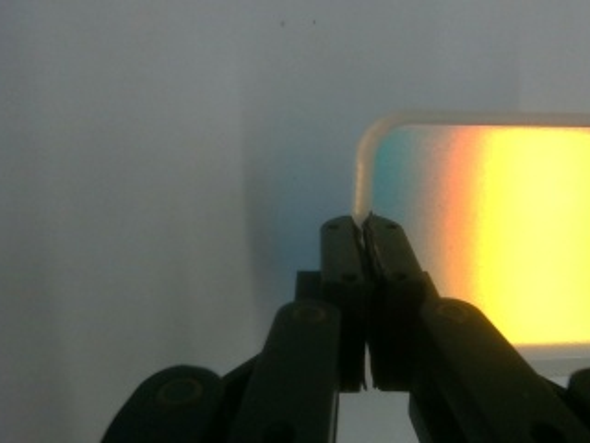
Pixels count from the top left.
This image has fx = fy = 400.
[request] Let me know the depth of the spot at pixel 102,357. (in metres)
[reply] I'd say 0.130 m.
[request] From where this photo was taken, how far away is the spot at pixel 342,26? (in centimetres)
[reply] Looks like 14.7 cm.
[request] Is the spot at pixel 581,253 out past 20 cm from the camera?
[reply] No.
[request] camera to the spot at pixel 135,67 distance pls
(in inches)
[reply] Close to 4.8 in.
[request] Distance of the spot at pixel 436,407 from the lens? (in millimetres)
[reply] Estimated at 64 mm.
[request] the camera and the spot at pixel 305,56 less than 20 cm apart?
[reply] Yes.
